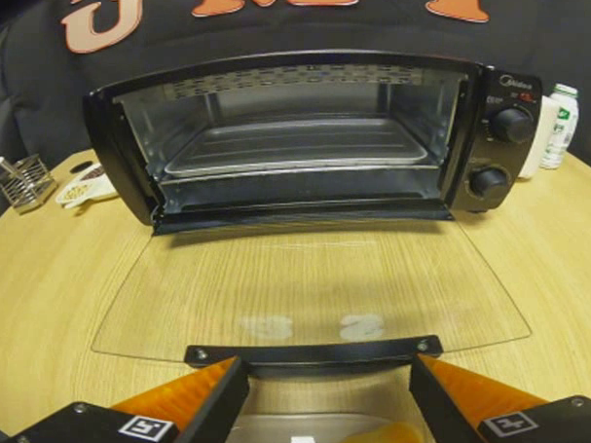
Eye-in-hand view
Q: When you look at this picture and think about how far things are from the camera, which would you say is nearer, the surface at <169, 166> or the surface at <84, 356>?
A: The surface at <84, 356> is closer.
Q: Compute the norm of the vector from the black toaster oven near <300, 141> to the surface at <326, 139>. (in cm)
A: 2.9 centimeters
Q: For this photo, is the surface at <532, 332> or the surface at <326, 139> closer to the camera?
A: It's the surface at <532, 332>.
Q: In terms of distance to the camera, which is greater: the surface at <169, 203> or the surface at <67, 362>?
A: My answer is the surface at <169, 203>.
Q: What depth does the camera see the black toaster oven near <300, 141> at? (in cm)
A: The camera is 34.4 centimeters from the black toaster oven near <300, 141>.
